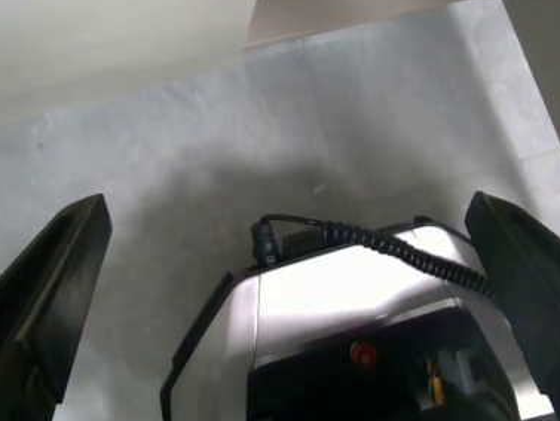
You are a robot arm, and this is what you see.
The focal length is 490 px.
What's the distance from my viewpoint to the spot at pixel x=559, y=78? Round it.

approx. 0.63 m

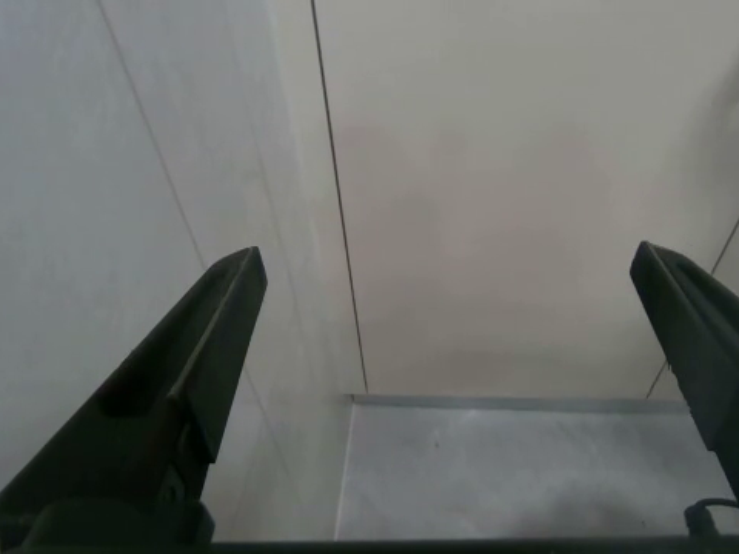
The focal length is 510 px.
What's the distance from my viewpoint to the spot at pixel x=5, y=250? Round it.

approx. 0.15 m

